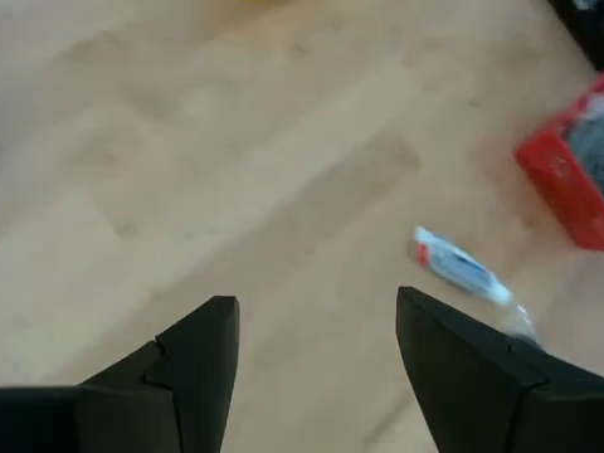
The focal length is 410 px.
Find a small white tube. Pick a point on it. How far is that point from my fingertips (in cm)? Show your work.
Where the fingertips would meet: pixel (315, 301), depth ≈ 11.0 cm
Small white tube: pixel (441, 256), depth ≈ 34.8 cm
Forward = object depth - fingertip depth = 34.8 - 11.0 = 23.8 cm
Right of the fingertips ≈ 13.0 cm
Down from the fingertips ≈ 0.3 cm
Straight-line distance = sqrt(forward^2 + right^2 + down^2) = sqrt(23.8^2 + 13.0^2 + 0.3^2) = 27.1 cm
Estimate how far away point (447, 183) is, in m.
0.38
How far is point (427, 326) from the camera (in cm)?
8.6
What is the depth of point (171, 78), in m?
0.32
